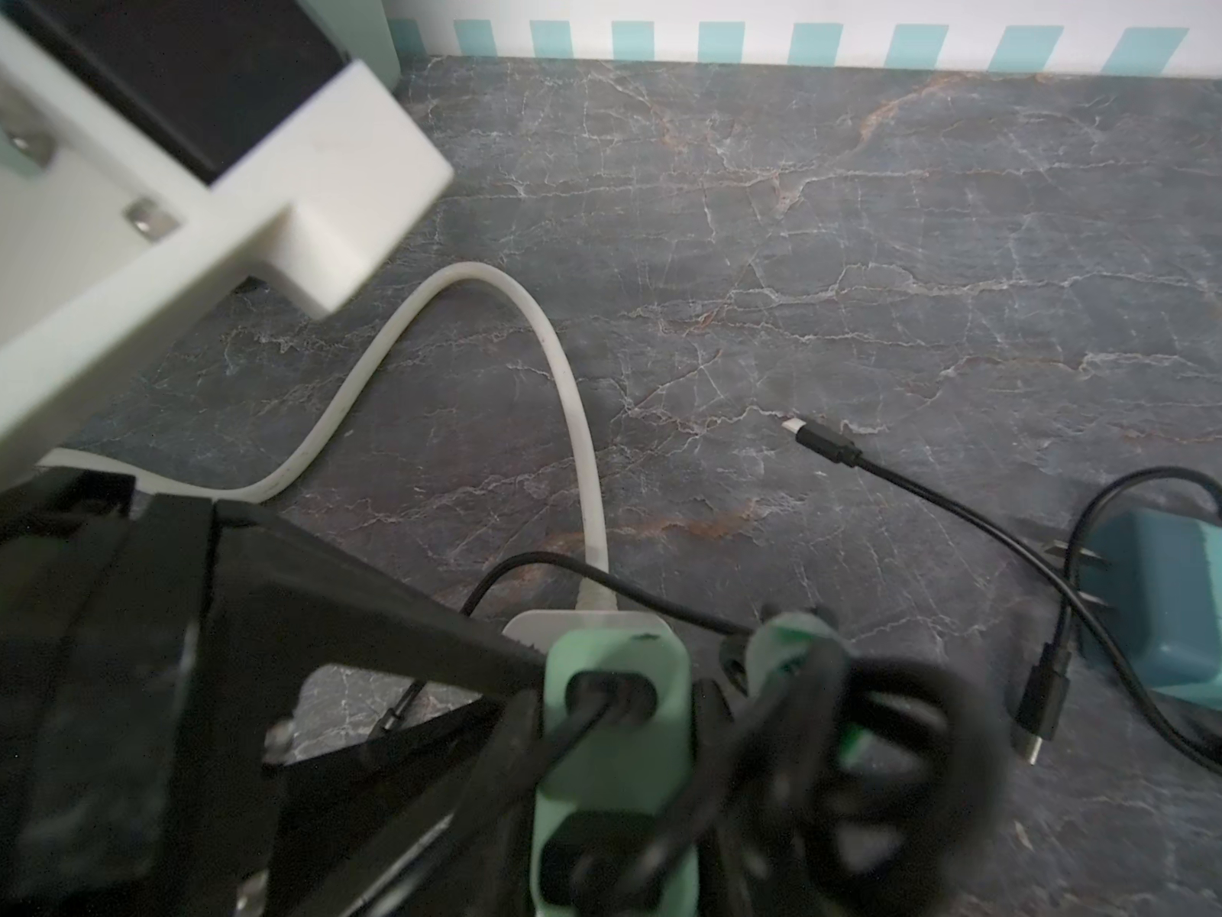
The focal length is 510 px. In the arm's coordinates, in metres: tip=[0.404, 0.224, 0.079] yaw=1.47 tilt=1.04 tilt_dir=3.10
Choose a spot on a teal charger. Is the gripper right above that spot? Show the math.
Teal charger: pixel (1176, 590)
Going straight down, the gripper lands at: (609, 736)
Gap right in the image ≈ 0.144 m
Gap up in the image ≈ 0.034 m
Image right, in the arm's axes = (cos(yaw), sin(yaw)) = (cos(1.47), sin(1.47)) = (0.101, 0.995)
Image up, in the arm's axes = (-sin(yaw), cos(yaw)) = (-0.995, 0.101)
Move = gap right · image right + gap up · image up = 0.144 · (0.101, 0.995) + 0.034 · (-0.995, 0.101) = (-0.019, 0.147) m
Goal = tip + move = (0.404, 0.224) + (-0.019, 0.147) = (0.385, 0.371) m
Length of the move = √((-0.019)² + 0.147²) = 0.148 m
Lined up (within 0.02 m)? 0.148 ≥ 0.02, so no
